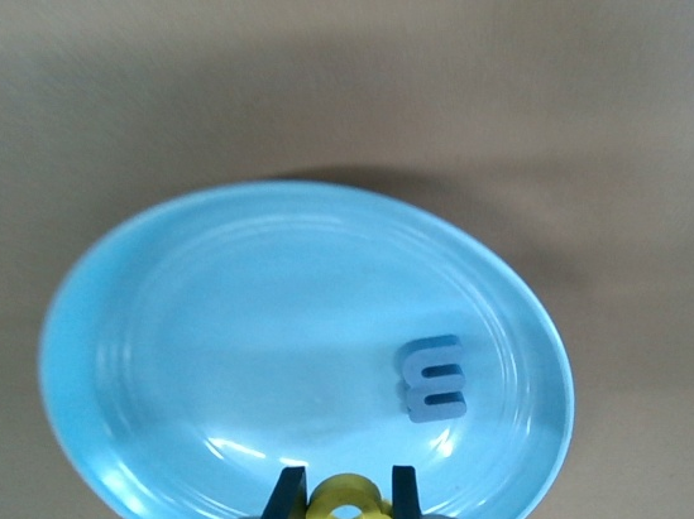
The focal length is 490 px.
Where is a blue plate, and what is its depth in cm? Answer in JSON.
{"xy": [161, 366], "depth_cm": 19.4}
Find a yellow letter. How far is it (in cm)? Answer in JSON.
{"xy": [347, 515], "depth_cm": 15.4}
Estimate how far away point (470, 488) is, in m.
0.219
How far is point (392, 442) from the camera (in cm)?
21.3
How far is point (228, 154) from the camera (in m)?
0.160
